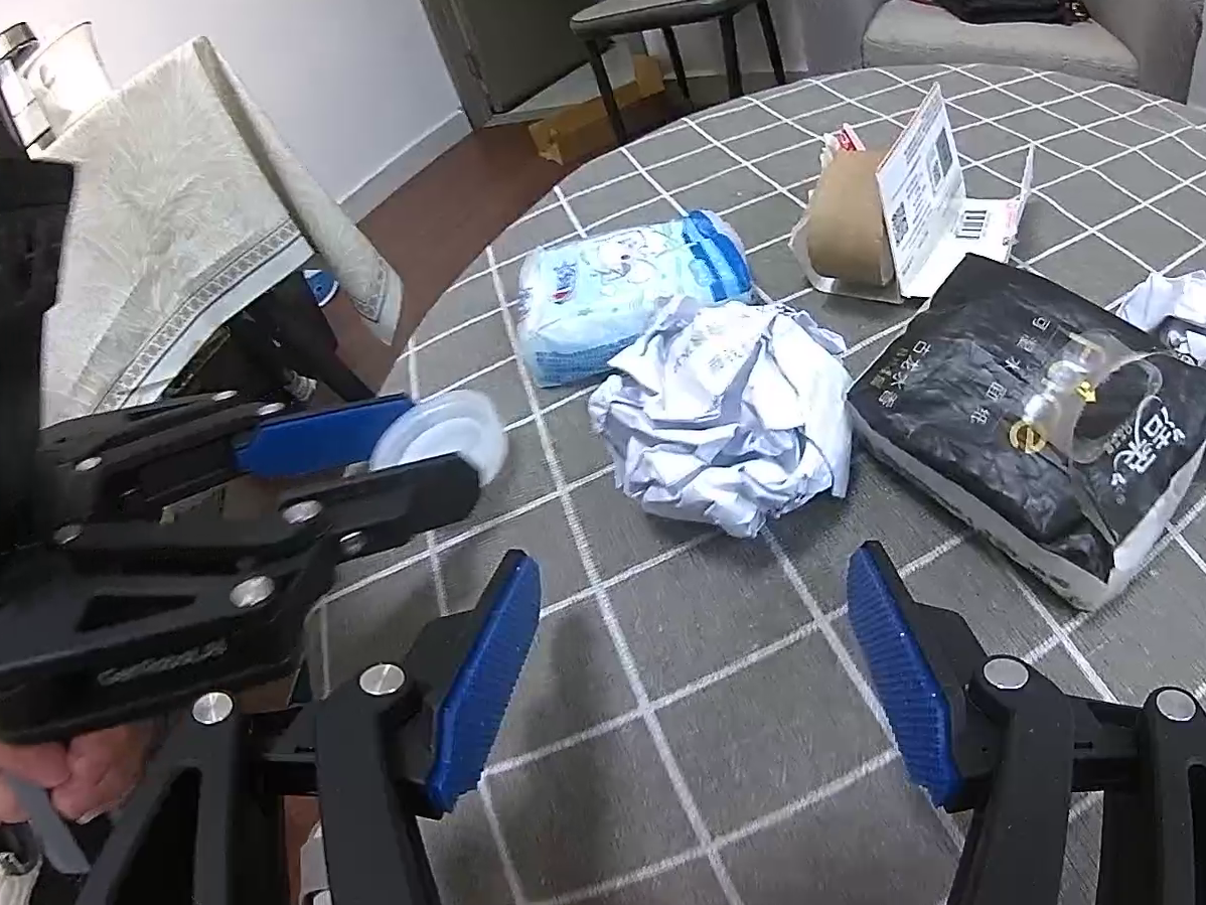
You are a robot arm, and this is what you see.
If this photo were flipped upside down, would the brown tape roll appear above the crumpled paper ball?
no
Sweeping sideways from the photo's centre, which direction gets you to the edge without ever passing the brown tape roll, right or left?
left
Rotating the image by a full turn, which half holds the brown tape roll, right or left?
right
